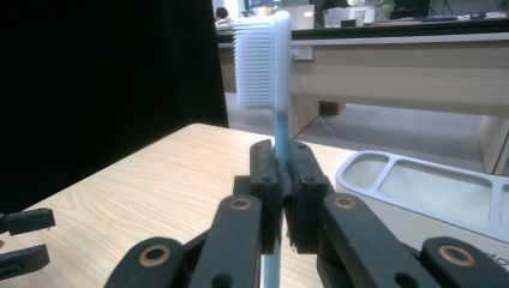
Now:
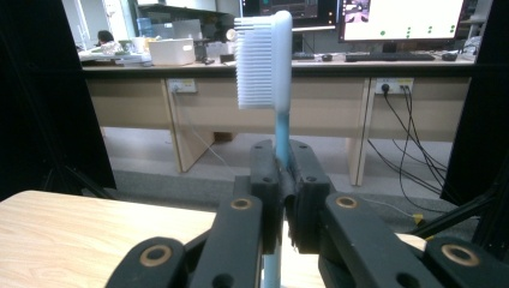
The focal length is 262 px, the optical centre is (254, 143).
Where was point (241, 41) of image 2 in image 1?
moved
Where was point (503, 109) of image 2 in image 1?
out of view
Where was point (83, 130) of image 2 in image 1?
[212, 91]
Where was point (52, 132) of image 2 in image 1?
[189, 91]
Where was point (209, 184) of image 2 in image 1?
hidden
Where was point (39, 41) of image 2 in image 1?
[187, 11]
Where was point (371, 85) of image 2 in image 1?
out of view
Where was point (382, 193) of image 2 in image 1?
out of view
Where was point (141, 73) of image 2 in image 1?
hidden
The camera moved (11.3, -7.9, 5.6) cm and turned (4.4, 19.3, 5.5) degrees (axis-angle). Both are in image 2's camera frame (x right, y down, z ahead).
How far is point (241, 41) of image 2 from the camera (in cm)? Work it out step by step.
Match in image 1: it moved, so can't triangulate
Estimated depth ≈ 8.7 cm
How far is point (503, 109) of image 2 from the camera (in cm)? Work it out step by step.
Match in image 1: out of view, so can't triangulate
Estimated depth ≈ 88.8 cm
